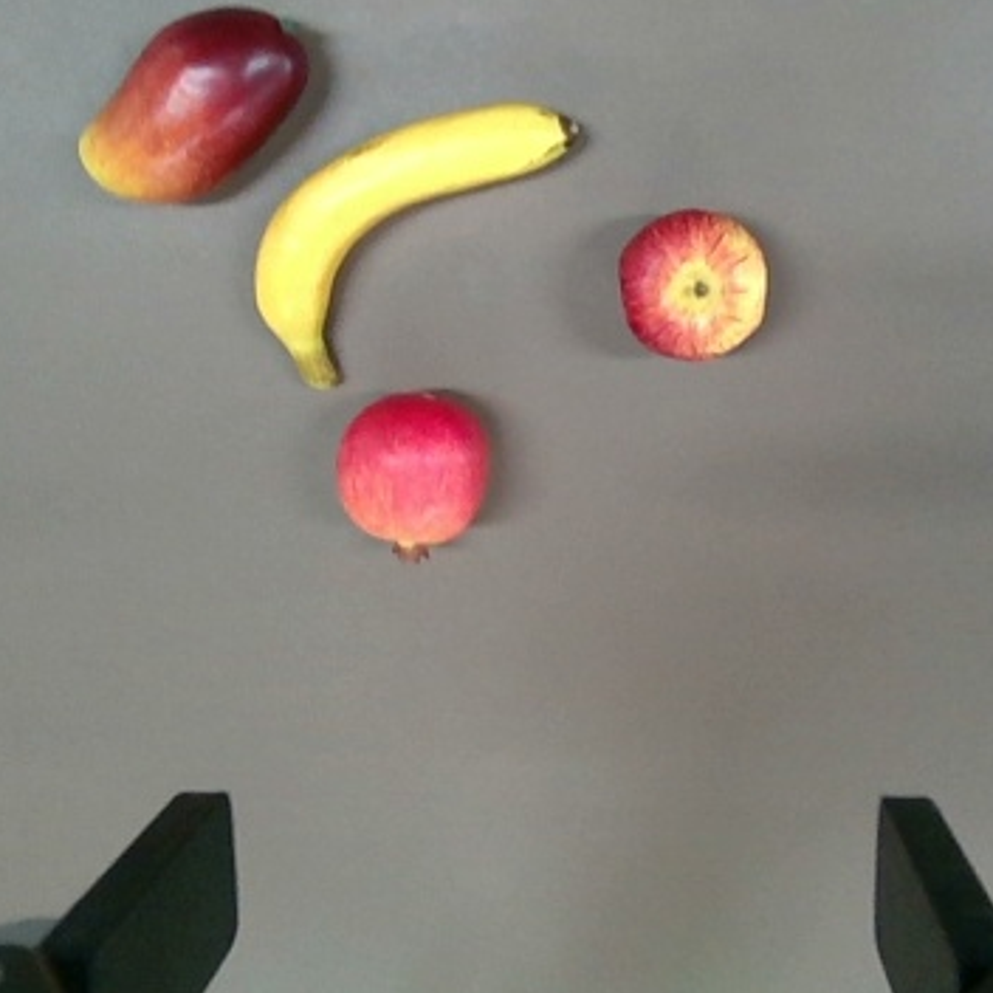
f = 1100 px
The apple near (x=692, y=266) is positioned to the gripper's right.
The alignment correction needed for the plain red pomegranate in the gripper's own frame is 95 millimeters left and 25 millimeters up.
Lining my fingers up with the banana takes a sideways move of 82 millimeters left.
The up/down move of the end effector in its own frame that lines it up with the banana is 166 millimeters up.
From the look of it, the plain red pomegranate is 537 millimeters from the camera.
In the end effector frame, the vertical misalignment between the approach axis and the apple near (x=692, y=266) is 113 millimeters up.
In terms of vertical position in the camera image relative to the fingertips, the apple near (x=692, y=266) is further up.
